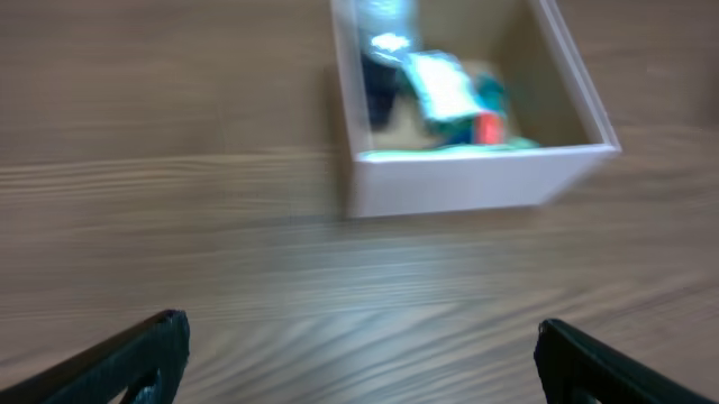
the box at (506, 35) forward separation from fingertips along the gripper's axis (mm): 353
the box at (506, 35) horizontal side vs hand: right
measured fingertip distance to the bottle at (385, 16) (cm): 24
